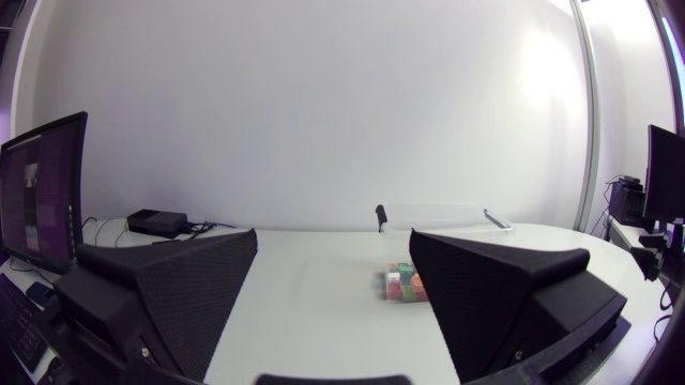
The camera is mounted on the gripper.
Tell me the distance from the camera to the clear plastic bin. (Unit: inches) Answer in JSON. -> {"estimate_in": 17.4}
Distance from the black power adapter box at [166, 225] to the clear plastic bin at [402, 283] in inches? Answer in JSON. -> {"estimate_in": 29.5}
